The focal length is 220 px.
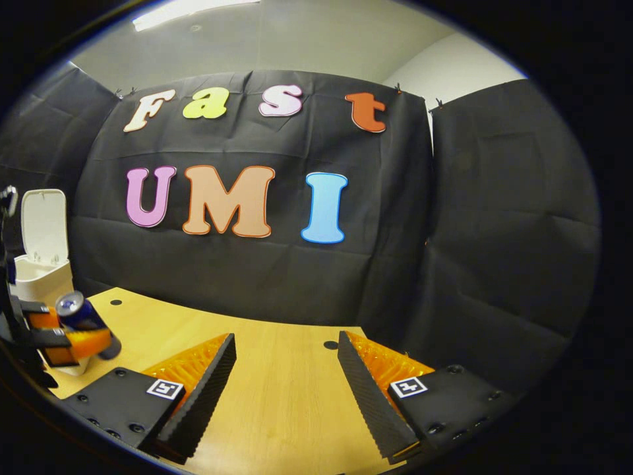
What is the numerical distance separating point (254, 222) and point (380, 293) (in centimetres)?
59.2

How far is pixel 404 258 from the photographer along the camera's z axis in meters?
0.85

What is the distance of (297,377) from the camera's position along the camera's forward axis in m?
0.42

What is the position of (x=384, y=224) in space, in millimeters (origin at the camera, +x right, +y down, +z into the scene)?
(274, -62, 842)

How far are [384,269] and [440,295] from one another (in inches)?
10.47

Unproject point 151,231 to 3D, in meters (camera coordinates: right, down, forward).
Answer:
(-0.686, -0.046, 0.725)

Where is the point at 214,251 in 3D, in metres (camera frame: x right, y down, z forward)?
(-0.384, 0.052, 0.761)

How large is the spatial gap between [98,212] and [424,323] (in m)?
1.64

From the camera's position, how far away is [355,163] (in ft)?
2.74

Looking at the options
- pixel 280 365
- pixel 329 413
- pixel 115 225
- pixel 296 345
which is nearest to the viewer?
pixel 329 413

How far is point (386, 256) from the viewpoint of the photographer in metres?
0.84

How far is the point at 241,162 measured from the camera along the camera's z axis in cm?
77.6

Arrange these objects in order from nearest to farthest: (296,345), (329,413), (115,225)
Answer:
(329,413) → (296,345) → (115,225)

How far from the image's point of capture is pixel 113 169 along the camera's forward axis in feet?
2.23

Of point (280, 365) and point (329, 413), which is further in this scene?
point (280, 365)

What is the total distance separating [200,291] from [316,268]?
1.577 feet

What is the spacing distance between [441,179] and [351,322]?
2.603 ft

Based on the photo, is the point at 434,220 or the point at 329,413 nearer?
the point at 329,413

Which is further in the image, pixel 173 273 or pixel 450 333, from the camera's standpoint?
pixel 173 273

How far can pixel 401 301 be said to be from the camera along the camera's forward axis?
0.86 metres

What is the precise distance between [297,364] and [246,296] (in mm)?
392

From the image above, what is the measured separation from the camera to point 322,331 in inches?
28.36

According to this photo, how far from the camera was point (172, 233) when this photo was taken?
2.426ft
